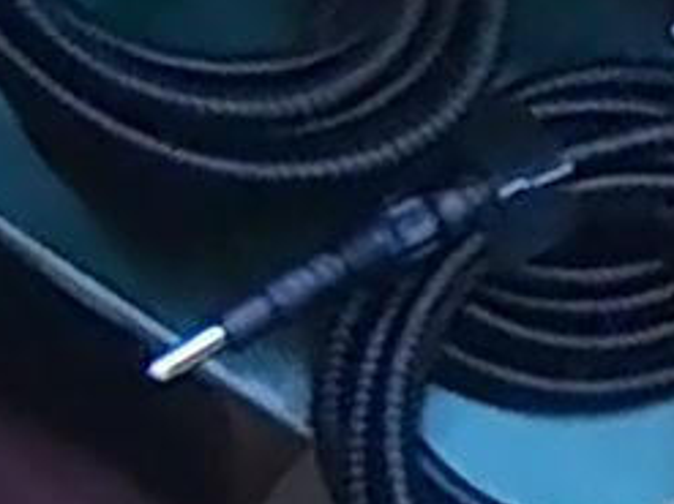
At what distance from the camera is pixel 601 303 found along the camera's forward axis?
419 millimetres

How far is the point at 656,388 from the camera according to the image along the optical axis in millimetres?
429

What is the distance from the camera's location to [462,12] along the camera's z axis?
39.6 cm

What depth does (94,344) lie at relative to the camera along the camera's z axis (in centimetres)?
70.2

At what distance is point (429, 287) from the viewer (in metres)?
0.388

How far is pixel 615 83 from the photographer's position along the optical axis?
1.314 ft

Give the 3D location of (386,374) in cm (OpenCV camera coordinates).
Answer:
(1.0, 2.4, 39.0)

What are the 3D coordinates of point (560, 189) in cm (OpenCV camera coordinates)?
(4.4, -1.2, 39.0)

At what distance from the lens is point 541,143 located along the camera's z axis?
39.0 centimetres

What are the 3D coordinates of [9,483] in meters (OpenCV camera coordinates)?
(-0.075, 0.053, 0.457)

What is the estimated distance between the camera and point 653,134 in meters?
0.389

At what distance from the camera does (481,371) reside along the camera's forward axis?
423mm
